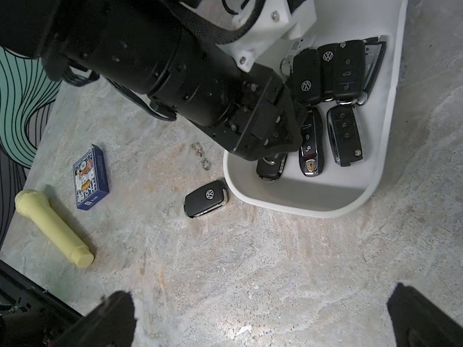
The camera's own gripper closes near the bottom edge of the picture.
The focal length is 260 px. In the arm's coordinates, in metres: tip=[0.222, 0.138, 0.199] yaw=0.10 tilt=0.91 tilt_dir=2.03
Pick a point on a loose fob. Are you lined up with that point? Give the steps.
Loose fob: pixel (206, 200)
Where the gripper would land if lowered vertically: (343, 313)
Error right in the image ≈ -0.167 m
Error up in the image ≈ 0.130 m
Image right, in the arm's axes = (cos(yaw), sin(yaw)) = (cos(0.10), sin(0.10)) = (0.995, 0.100)
Image up, in the arm's axes = (-sin(yaw), cos(yaw)) = (-0.100, 0.995)
Move = error right * image right + error up * image up = -0.167 * (0.995, 0.100) + 0.130 * (-0.100, 0.995) = (-0.179, 0.113) m
Goal = tip + move = (0.222, 0.138) + (-0.179, 0.113) = (0.043, 0.251) m
Length of the move = sqrt((-0.179)^2 + 0.113^2) = 0.212 m
Lined up (within 0.02 m)? 0.212 >= 0.02, so no
